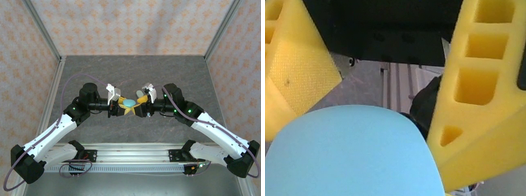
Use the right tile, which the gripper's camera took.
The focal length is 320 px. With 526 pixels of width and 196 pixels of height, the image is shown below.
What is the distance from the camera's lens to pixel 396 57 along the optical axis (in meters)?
0.174

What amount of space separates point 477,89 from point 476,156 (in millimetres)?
19

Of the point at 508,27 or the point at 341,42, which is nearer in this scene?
the point at 508,27

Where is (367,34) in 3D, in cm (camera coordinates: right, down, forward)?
(-1.5, -3.3, 16.7)

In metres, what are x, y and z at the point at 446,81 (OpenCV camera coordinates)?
(0.014, -0.005, 0.094)

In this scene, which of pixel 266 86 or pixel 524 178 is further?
pixel 524 178

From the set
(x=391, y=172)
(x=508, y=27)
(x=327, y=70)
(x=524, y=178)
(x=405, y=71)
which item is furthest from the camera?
(x=405, y=71)

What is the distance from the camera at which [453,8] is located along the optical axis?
14.1 centimetres

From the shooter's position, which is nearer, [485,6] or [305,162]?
[305,162]

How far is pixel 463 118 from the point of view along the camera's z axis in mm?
89

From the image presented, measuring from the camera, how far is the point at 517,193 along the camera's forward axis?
1.877 feet

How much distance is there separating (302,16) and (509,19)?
8.3 centimetres

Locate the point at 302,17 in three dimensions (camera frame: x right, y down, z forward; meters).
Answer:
(-0.041, -0.035, 0.135)

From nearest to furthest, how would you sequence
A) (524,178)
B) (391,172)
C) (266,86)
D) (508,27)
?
(391,172), (508,27), (266,86), (524,178)

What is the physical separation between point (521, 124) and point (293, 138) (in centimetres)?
5.9

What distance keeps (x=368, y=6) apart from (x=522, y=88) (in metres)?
0.093

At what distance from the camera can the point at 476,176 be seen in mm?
96

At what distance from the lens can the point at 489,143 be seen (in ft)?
0.291

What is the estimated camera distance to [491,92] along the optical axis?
95 mm

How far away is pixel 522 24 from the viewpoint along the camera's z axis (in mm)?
91

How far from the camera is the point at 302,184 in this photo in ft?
0.215

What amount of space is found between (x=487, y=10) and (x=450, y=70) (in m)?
0.023
